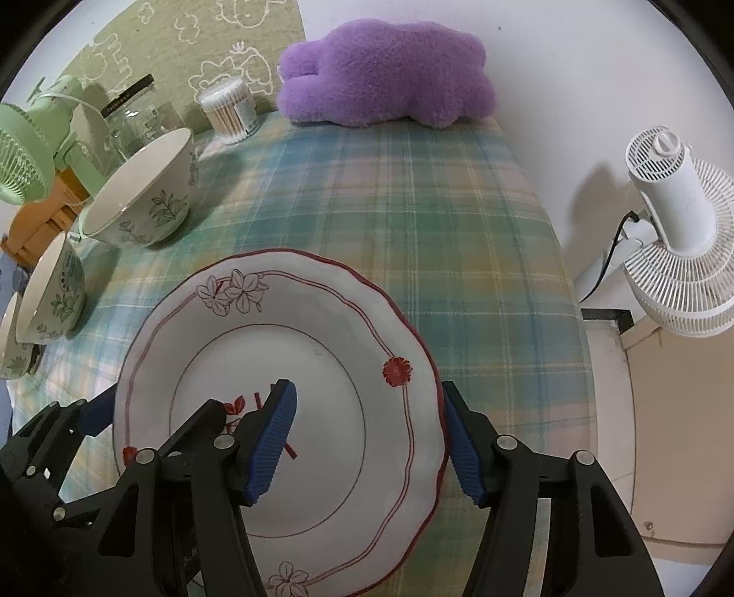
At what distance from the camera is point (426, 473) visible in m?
0.09

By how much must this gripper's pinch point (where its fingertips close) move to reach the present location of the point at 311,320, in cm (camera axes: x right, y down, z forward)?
(-2.7, -3.4, 0.5)

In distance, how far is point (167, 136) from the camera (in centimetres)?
17.6

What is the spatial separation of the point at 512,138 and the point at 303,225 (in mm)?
345

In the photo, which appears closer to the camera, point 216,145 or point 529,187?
point 529,187

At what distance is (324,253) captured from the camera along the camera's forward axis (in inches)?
6.83

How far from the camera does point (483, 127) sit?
22.7 cm

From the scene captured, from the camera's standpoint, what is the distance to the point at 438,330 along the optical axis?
0.14 m

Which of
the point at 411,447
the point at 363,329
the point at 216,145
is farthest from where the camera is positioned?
the point at 216,145

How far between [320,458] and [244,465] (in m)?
0.06

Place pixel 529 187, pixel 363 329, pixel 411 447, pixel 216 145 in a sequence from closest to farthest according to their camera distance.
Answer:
pixel 411 447, pixel 363 329, pixel 529 187, pixel 216 145

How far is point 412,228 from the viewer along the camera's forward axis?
175 mm

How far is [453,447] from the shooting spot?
3.56 inches

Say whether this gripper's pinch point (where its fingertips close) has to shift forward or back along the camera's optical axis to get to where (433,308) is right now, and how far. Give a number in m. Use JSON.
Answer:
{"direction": "forward", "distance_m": 0.021}

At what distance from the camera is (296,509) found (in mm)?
109

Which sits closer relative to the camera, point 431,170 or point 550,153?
point 431,170

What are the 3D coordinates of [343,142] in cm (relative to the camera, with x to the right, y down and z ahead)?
(-2.0, -16.1, 23.0)

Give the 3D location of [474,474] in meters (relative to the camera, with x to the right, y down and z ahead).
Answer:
(0.033, 0.048, 0.070)

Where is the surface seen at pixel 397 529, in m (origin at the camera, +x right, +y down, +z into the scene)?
(0.012, 0.081, 0.083)

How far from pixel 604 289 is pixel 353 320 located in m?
0.92

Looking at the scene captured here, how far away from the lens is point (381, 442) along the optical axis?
4.32 inches

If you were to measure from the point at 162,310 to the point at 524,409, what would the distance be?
200 millimetres

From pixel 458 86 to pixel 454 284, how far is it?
0.661ft

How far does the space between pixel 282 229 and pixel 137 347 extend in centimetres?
12.4

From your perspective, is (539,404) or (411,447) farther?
(539,404)

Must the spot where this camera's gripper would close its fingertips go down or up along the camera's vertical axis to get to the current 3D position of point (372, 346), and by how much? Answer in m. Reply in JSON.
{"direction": "up", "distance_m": 0.023}

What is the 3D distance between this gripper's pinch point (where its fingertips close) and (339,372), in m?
0.02
